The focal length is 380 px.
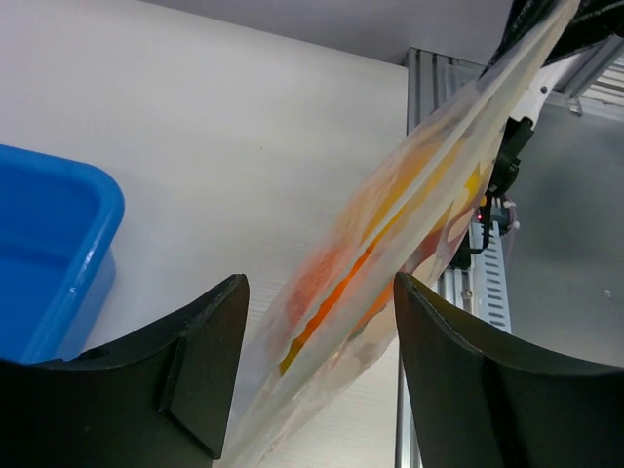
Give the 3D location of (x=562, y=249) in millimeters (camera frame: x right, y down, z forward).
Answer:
(328, 19, 504)

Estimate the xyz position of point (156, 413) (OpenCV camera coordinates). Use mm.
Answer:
(-30, 33, 70)

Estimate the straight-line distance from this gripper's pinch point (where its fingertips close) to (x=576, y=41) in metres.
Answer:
0.165

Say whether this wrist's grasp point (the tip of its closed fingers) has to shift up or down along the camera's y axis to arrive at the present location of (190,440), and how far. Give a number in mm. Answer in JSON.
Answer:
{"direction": "down", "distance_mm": 29}

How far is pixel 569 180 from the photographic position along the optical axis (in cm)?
56.9

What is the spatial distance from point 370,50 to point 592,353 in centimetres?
56.1

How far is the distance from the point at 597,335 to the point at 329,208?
356 millimetres

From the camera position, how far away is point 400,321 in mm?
139

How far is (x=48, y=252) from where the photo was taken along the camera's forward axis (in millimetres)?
374

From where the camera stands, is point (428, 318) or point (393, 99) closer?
point (428, 318)

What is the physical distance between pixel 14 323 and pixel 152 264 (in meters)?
0.128

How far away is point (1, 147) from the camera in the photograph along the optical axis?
0.959ft

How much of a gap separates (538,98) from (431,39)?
0.326 metres

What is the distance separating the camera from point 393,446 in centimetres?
35.6

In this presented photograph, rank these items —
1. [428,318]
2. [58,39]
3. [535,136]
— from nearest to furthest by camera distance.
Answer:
[428,318], [58,39], [535,136]

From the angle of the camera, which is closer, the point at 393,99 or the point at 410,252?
the point at 410,252

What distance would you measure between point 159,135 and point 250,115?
0.398 ft

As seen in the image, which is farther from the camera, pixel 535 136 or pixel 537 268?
pixel 535 136

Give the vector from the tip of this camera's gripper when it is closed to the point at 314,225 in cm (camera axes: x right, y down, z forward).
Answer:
(-0.4, -3.0, 30.6)

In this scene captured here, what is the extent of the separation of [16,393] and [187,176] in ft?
1.442

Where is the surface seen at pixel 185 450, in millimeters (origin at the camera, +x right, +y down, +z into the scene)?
(-30, 49, 85)

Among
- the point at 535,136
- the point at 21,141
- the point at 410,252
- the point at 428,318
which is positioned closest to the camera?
the point at 428,318

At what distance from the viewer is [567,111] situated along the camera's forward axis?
2.135ft

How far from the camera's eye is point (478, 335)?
0.086 meters

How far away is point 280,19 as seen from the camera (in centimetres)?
62.6

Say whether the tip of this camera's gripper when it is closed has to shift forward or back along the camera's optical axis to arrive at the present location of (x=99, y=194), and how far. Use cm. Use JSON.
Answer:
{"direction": "forward", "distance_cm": 14.2}

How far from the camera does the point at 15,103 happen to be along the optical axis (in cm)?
46.3
